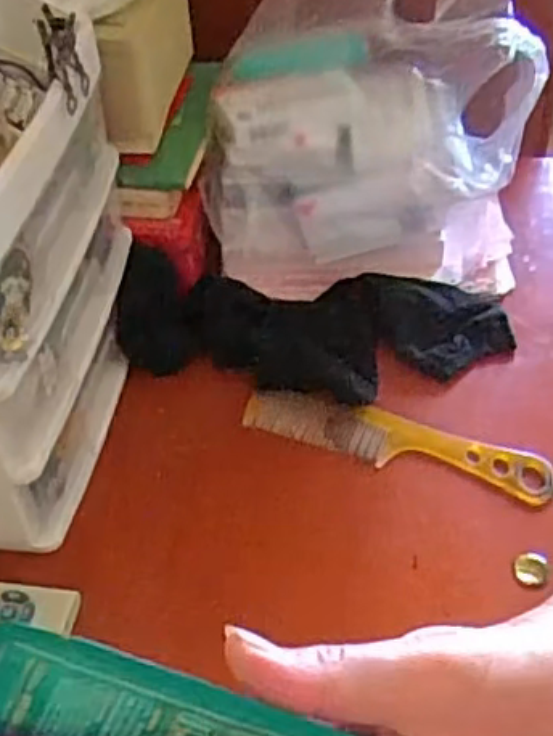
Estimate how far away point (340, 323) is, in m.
0.656
